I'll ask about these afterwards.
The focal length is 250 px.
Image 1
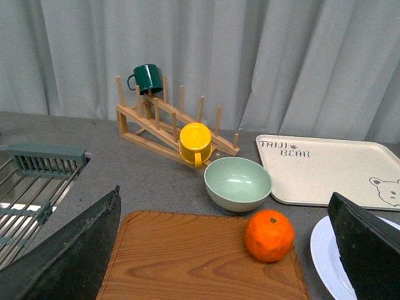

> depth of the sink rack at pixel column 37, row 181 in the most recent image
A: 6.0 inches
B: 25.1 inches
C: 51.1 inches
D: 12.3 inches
B
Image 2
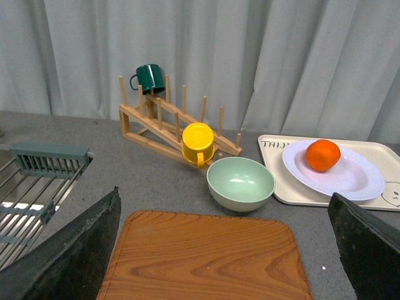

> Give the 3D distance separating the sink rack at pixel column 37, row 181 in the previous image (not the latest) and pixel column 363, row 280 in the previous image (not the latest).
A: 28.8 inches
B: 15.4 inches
A
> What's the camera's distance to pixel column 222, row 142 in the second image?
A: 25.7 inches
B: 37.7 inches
A
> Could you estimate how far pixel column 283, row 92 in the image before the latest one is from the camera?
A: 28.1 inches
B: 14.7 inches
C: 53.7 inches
A
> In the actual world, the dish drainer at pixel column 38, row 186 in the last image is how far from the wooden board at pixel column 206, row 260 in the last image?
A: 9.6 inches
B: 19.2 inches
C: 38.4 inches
B
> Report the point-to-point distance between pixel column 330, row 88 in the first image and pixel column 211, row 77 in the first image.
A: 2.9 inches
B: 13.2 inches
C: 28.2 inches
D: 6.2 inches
B
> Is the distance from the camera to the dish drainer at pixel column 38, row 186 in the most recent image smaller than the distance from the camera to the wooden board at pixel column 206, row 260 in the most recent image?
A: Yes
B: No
B
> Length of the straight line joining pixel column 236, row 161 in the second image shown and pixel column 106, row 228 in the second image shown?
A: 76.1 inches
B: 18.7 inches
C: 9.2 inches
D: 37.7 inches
B
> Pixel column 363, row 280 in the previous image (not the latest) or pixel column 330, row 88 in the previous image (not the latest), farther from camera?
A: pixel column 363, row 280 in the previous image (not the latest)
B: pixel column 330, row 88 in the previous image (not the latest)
B
